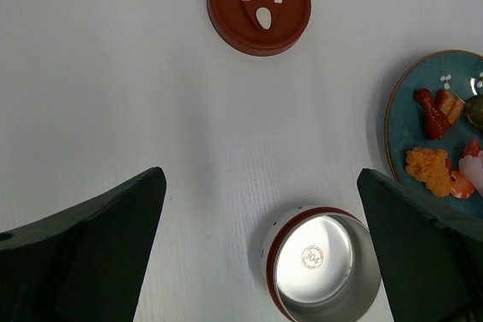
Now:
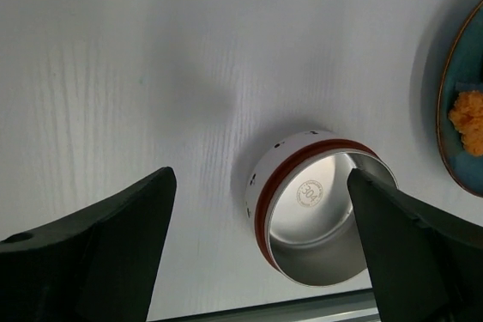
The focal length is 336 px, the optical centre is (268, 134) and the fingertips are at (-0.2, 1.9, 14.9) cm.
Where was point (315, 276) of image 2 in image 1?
out of view
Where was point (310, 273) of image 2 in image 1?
out of view
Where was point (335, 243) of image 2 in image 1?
[344, 296]
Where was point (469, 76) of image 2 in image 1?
[414, 137]
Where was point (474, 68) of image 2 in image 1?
[416, 130]
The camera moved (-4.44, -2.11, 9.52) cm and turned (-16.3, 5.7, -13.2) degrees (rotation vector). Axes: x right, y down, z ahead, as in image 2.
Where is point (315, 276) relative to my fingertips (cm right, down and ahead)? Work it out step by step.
Same point in image 1: out of view, so can't triangulate
Depth by eye ≈ 26.2 cm
Right of the camera = (x − centre x) × depth ÷ focal length = (315 − 268) × 26.2 ÷ 336 = 3.7 cm
Down from the camera = (y − centre y) × depth ÷ focal length = (276 − 134) × 26.2 ÷ 336 = 11.1 cm
From the fingertips = (right, down, depth) − fingertips = (3.7, 11.1, 26.2) − (-0.2, 1.9, 14.9) = (3.9, 9.2, 11.3) cm
Is that point where the fingertips would close? no
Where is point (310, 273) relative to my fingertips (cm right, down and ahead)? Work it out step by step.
Same point in image 1: out of view, so can't triangulate
Depth by eye ≈ 26.3 cm
Right of the camera ≈ 3.4 cm
Down from the camera ≈ 11.0 cm
From the fingertips = (right, down, depth) − fingertips = (3.4, 11.0, 26.3) − (-0.2, 1.9, 14.9) = (3.6, 9.1, 11.4) cm
Is that point where the fingertips would close? no
